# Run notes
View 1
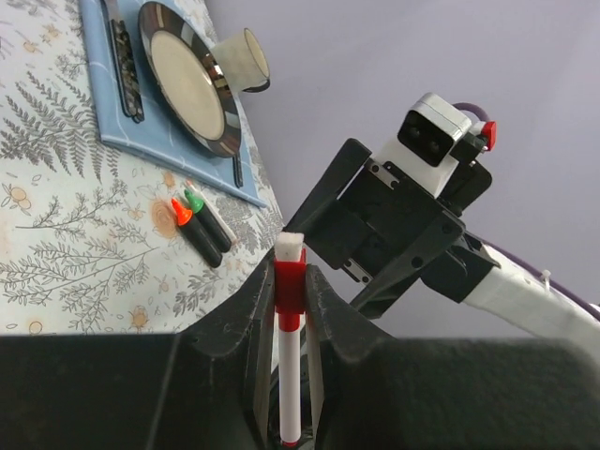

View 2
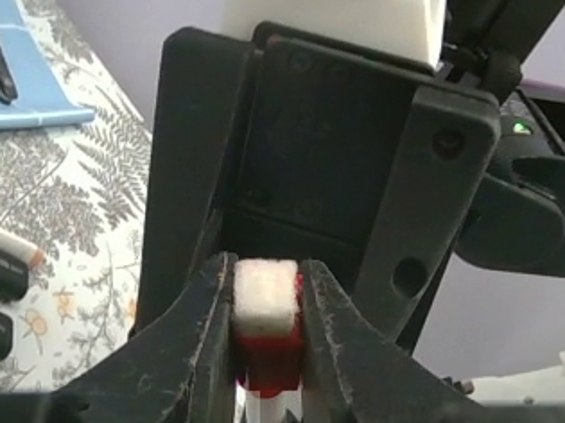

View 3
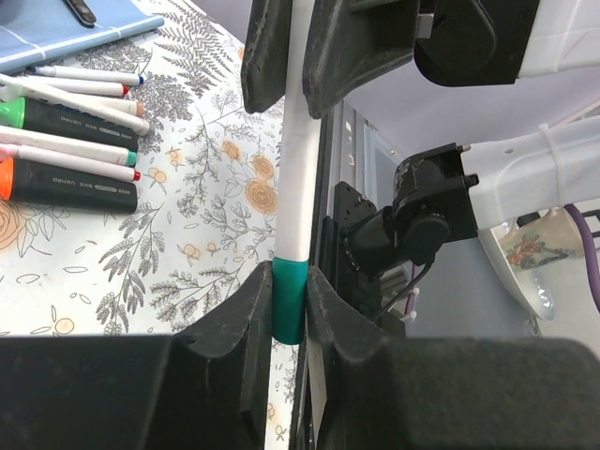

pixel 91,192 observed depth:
0.237 m
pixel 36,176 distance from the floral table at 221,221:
0.137 m
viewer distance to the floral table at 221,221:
0.316 m
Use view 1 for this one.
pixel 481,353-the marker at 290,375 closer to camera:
pixel 481,353
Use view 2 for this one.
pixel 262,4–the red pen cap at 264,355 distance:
0.092 m
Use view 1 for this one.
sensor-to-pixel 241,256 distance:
0.528 m
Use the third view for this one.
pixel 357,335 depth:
0.077 m
